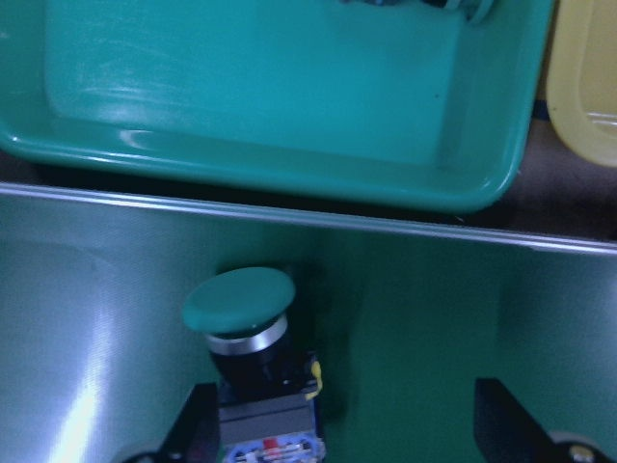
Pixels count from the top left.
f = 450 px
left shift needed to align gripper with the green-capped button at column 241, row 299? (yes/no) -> yes
